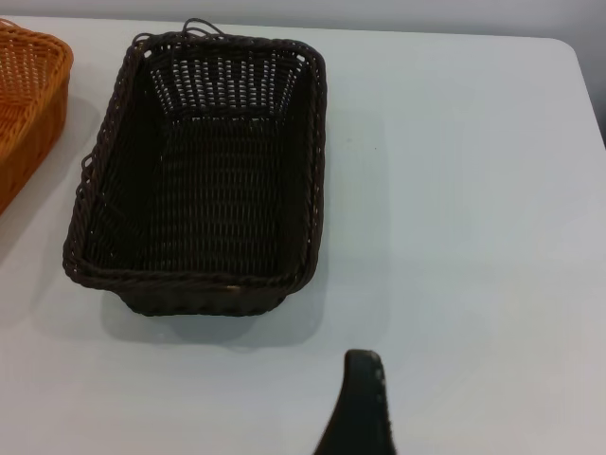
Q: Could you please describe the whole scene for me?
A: A dark woven basket with nothing visible inside sits on a white tabletop, with part of an orange-brown basket at the left edge. A black object, probably part of the gripper, reaches in from the bottom, and the right side of the table is clear.
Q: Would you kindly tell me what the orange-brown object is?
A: It appears to be a woven basket, only partly in view.
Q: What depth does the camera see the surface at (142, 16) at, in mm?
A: The surface at (142, 16) sits 759 mm from the camera.
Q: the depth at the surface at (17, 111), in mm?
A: From where the picture was taken, the surface at (17, 111) is about 623 mm away.
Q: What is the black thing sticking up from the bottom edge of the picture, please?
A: Probably part of the gripper.
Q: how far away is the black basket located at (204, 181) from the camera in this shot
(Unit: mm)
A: In this image, the depth of the black basket located at (204, 181) is roughly 584 mm.
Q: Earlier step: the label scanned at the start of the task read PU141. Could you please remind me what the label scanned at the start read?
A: The scanned label read PU141.
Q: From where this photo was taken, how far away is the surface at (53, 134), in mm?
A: The distance between the camera and the surface at (53, 134) comes out to 597 mm.
